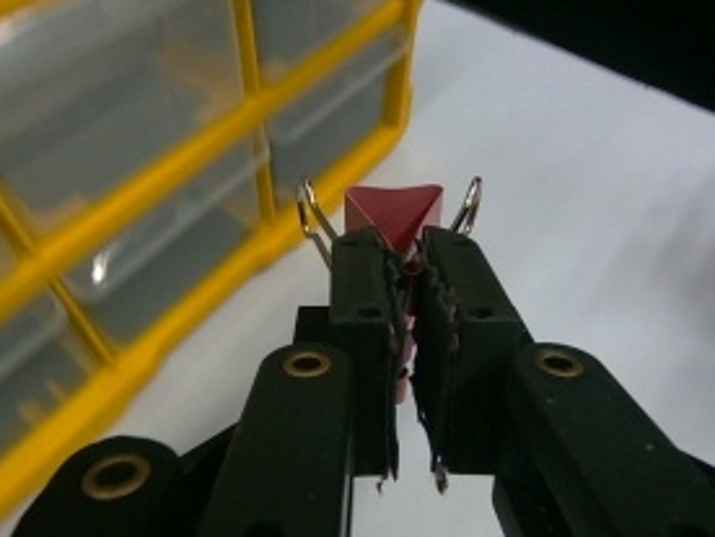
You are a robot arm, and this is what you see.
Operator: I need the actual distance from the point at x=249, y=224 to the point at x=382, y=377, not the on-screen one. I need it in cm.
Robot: About 25.6 centimeters
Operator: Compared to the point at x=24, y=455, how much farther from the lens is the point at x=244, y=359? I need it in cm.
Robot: About 5.9 centimeters
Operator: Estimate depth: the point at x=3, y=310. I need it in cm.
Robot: About 20.3 centimeters
